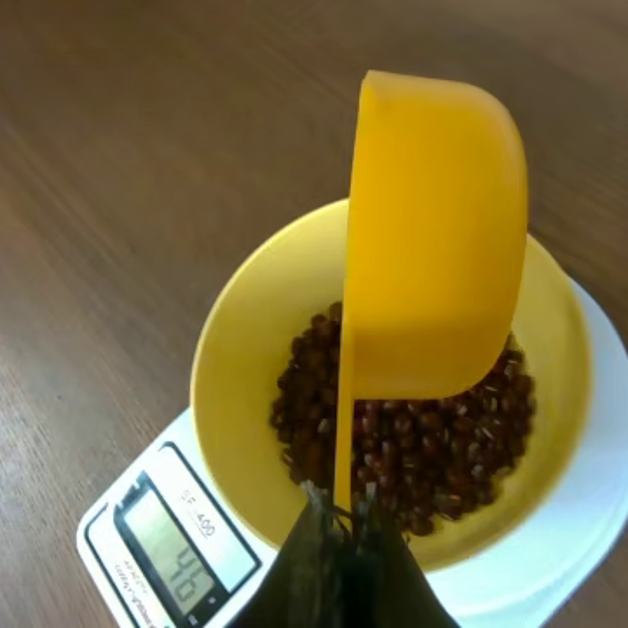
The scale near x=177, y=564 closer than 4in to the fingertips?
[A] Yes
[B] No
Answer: B
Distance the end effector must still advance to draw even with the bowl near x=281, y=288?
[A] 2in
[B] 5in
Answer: B
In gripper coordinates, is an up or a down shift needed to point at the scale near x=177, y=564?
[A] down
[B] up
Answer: A
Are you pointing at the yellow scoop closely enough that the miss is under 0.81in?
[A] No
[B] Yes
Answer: A
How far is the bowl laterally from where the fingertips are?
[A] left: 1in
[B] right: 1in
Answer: A
